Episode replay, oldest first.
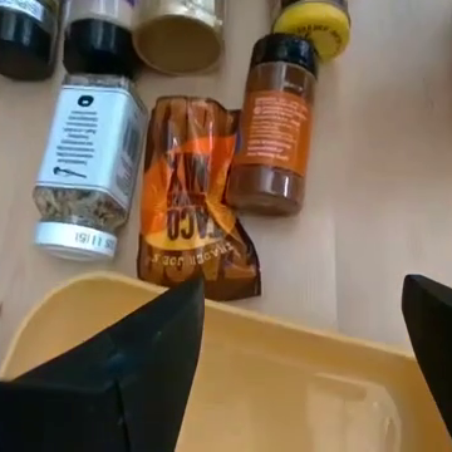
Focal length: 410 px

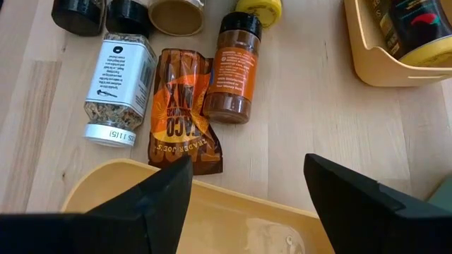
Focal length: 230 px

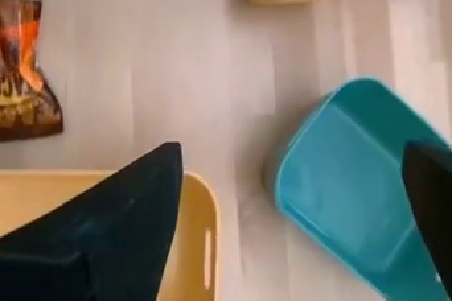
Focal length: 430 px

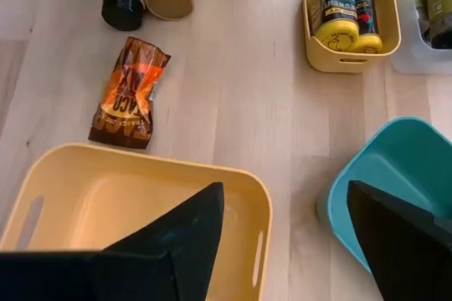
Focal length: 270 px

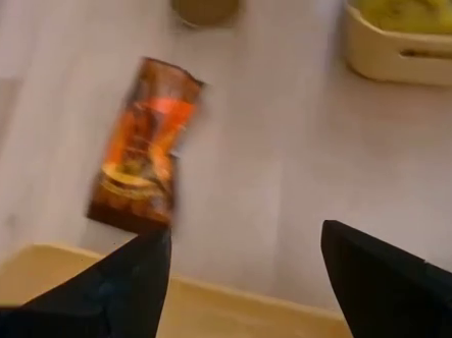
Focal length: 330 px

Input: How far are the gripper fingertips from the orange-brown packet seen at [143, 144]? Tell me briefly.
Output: approx 14.5 cm
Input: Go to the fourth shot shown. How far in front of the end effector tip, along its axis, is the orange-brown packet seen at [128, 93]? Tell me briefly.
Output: The orange-brown packet seen at [128, 93]: 21.4 cm.
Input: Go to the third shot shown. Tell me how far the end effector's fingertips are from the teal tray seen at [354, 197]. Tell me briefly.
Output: 36.9 cm in a straight line.
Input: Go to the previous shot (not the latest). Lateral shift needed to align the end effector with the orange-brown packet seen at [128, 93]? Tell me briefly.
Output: Roughly 15.8 cm to the left.
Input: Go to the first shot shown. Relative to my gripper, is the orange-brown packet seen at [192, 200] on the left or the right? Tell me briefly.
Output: Left, I think.
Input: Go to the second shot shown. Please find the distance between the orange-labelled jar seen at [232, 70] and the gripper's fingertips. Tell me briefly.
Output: Distance is 12.5 cm.
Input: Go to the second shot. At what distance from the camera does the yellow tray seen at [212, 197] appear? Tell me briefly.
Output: The yellow tray seen at [212, 197] sits about 21.9 cm away.
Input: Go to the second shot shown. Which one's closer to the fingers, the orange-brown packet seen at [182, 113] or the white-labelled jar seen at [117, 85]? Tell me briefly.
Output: Closer one's the orange-brown packet.
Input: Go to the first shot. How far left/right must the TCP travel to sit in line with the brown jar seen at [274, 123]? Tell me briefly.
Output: It comes to 0.6 cm to the left.
